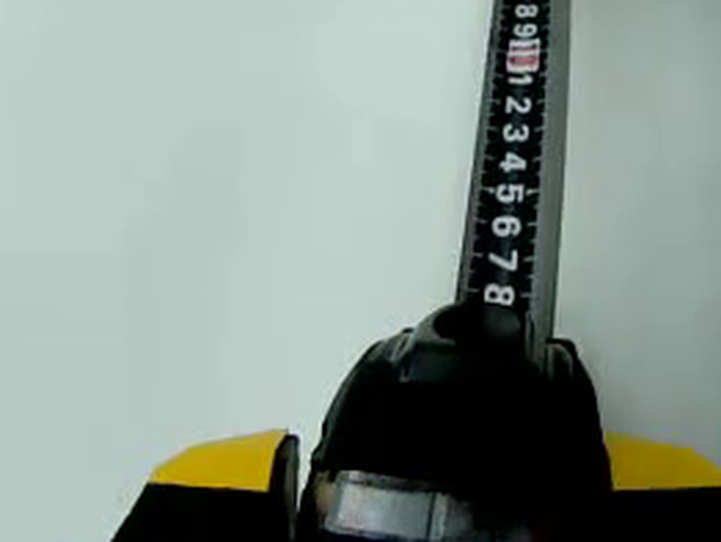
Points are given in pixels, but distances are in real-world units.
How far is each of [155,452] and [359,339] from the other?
77 millimetres

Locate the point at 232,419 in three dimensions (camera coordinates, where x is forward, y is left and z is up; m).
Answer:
(0.171, 0.040, -0.046)

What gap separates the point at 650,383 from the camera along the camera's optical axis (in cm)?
14.7

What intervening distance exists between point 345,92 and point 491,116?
0.181 ft

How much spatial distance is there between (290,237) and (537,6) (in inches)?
4.71

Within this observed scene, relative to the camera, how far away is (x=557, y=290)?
0.532ft

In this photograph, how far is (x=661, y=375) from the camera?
14.7 centimetres

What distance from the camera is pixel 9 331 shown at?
0.662 ft

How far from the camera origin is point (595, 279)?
0.161 meters

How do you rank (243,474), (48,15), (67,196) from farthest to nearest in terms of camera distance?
1. (48,15)
2. (67,196)
3. (243,474)

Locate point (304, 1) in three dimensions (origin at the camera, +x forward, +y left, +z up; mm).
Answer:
(224, 26, 110)

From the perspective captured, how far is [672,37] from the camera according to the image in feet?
0.590

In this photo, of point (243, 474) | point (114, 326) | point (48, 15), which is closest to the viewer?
point (243, 474)

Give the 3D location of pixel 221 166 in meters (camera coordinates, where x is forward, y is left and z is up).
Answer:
(0.203, 0.050, 0.036)

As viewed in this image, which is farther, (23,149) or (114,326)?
(23,149)

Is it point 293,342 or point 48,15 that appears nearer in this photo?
point 293,342

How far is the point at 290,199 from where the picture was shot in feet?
0.629

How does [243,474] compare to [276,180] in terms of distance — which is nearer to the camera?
[243,474]

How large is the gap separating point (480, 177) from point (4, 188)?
0.208 m

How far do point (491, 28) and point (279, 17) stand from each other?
0.090m

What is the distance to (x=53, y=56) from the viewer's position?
9.98 inches

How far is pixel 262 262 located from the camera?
0.186 meters

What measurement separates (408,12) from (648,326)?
0.146 metres
